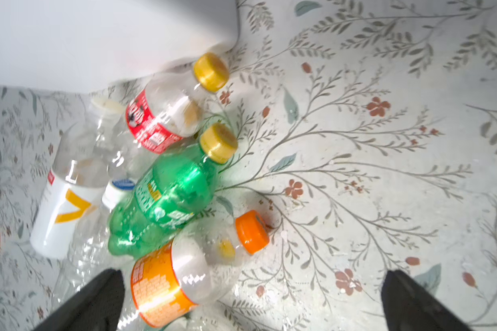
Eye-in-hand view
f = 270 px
**Left or right of the gripper: the red label @ (153, 135)?
A: right B: left**
B

**For alignment with the green bottle, what lateral step should the arm take?
A: 2.4 inches to the left B: 2.4 inches to the right**
A

**With 10 inches more along my pointing direction, would I still be short of the green bottle?
A: No B: Yes**
A

**How far must the jaws travel forward to reach the level of the red label @ (153, 135)?
A: 6.0 inches B: 9.4 inches**
A

